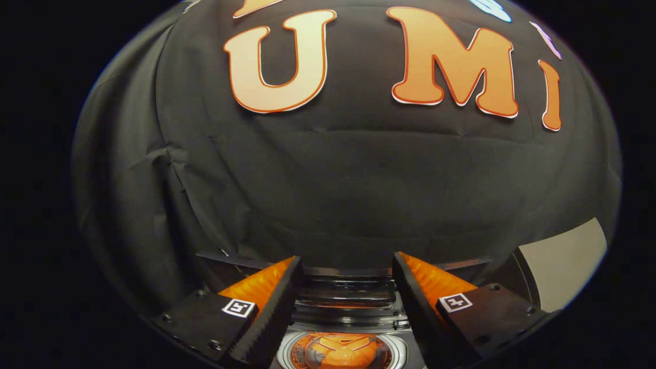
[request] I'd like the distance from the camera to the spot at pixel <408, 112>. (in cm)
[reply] 34.8
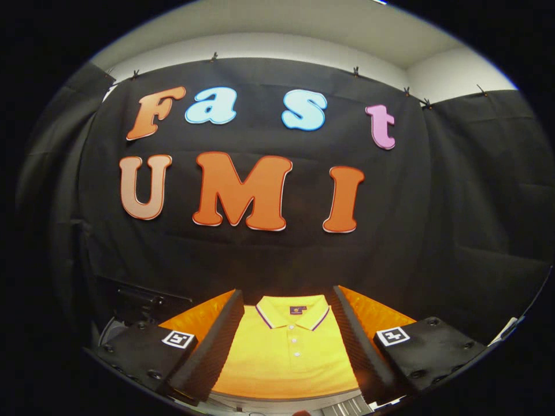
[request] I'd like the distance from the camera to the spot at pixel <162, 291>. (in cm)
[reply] 66.0
